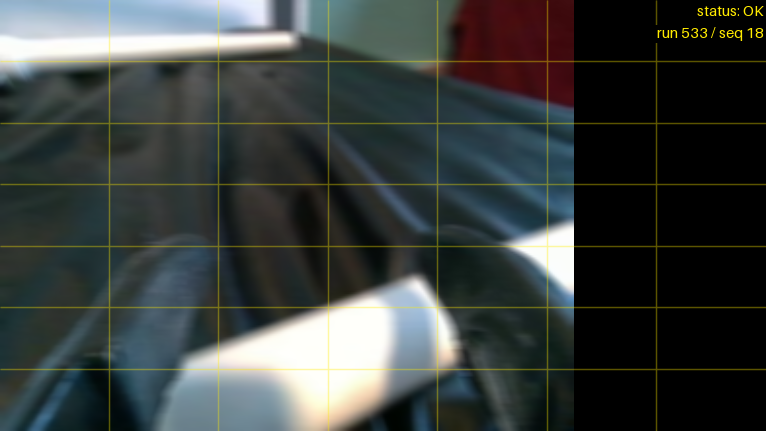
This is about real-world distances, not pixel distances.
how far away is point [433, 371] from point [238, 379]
6.1 centimeters

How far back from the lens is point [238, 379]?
9.8 centimeters

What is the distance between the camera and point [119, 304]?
6.5 centimeters

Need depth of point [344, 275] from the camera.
17.6 centimeters

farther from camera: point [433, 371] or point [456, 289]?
point [433, 371]

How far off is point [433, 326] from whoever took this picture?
11.2 centimeters

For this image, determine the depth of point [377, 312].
11.9 centimeters

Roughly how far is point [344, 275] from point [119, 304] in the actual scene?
12.6 centimeters

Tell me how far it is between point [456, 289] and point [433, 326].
3.3 centimeters

